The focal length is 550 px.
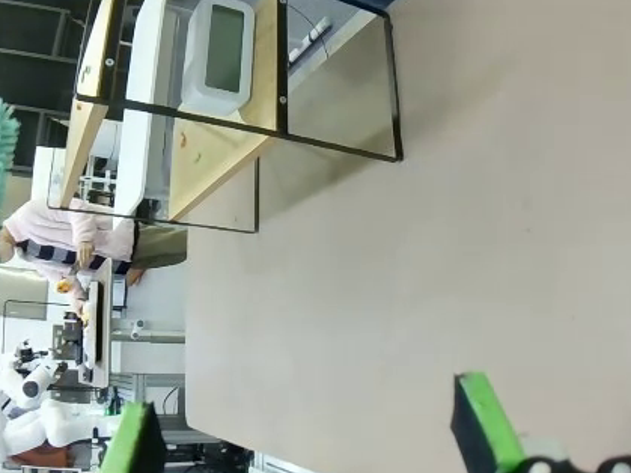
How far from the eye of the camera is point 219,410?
1.028 m

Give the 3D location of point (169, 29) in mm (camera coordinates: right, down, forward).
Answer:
(-612, -878, 2124)

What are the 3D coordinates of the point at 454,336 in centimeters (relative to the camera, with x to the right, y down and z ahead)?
(13.5, 9.7, 51.2)

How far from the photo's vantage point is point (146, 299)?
426.5 centimetres

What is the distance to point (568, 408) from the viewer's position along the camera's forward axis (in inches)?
15.23

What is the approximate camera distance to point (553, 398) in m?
0.402

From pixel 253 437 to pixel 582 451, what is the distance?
62.4 cm

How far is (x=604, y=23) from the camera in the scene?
383 millimetres

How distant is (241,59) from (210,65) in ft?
0.131

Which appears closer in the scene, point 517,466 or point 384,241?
point 517,466

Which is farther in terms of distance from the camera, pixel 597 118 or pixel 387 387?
pixel 387 387

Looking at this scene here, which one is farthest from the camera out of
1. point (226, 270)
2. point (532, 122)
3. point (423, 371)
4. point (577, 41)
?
point (226, 270)

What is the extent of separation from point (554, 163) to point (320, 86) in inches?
17.63

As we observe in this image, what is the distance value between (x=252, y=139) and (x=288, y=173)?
273 millimetres

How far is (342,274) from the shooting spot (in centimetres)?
69.8

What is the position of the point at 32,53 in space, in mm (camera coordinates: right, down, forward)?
(-3177, -2071, 5295)

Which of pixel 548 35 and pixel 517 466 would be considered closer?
pixel 517 466

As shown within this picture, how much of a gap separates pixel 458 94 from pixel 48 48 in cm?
616.3

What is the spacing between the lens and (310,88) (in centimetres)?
81.9

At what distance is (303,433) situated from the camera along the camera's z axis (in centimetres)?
73.6

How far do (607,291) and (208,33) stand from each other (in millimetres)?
472

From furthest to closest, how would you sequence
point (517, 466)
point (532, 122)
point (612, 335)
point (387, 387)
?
1. point (387, 387)
2. point (532, 122)
3. point (612, 335)
4. point (517, 466)

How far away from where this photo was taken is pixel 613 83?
0.377m
